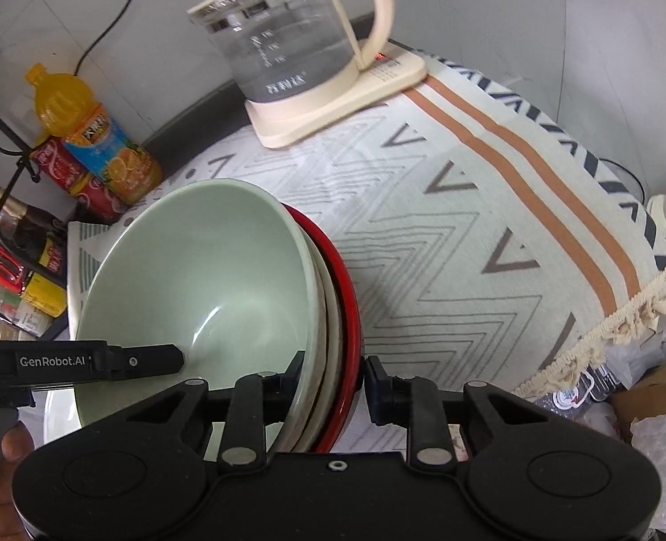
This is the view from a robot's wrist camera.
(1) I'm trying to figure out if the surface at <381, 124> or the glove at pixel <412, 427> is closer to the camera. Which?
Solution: not in view
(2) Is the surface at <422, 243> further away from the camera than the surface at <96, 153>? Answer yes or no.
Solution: no
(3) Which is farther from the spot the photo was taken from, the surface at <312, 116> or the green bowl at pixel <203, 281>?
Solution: the surface at <312, 116>
